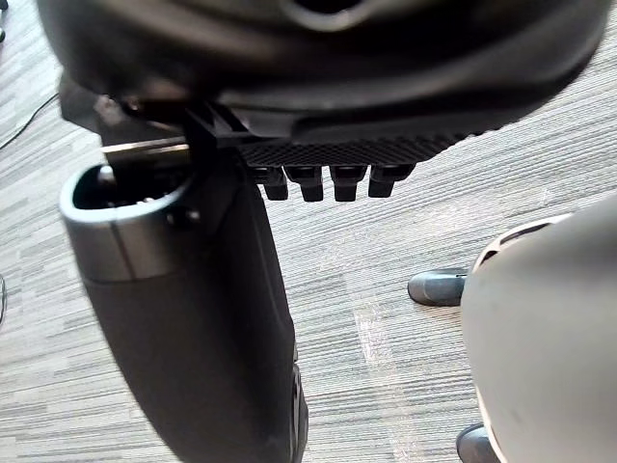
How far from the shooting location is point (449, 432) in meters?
0.498

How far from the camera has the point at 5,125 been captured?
3.531 ft

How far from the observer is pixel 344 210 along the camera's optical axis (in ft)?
1.942

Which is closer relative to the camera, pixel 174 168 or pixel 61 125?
pixel 174 168

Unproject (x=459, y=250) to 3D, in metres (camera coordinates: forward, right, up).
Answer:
(0.515, 0.258, -0.028)

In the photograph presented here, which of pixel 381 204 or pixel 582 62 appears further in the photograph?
pixel 381 204

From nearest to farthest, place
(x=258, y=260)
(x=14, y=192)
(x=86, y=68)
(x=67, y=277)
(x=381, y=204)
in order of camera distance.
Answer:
(x=86, y=68)
(x=258, y=260)
(x=381, y=204)
(x=67, y=277)
(x=14, y=192)

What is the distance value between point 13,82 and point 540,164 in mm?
1751

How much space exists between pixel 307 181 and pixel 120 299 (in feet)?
0.278

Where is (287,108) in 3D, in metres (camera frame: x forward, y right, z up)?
(0.048, -0.004, 0.021)

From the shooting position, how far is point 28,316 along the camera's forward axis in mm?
894

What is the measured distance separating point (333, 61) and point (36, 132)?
140.8 centimetres

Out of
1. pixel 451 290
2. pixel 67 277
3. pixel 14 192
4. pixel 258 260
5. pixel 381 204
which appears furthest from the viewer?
pixel 14 192

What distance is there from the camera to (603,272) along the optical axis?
14.9 cm

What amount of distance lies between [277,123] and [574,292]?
189 mm

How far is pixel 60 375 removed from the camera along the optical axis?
32.36 inches

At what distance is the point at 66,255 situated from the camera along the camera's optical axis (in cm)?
86.8

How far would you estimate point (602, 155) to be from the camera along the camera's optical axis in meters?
0.461

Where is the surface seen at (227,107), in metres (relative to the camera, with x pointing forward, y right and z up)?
(0.048, -0.014, 0.021)

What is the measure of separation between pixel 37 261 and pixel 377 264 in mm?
1060

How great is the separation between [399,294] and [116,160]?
54.5cm

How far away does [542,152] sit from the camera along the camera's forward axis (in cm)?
49.0

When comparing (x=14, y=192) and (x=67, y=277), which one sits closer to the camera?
(x=67, y=277)
